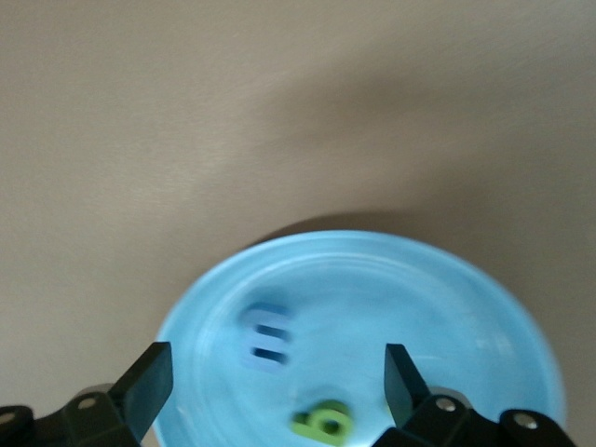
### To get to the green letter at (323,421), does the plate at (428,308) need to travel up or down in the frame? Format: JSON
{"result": "down"}

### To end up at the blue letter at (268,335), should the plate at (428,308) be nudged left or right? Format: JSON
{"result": "left"}

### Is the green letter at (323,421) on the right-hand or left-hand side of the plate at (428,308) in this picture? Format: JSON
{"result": "left"}

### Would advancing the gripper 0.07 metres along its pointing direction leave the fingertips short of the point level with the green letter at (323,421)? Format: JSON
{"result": false}

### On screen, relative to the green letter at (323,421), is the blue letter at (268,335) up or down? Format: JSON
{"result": "up"}

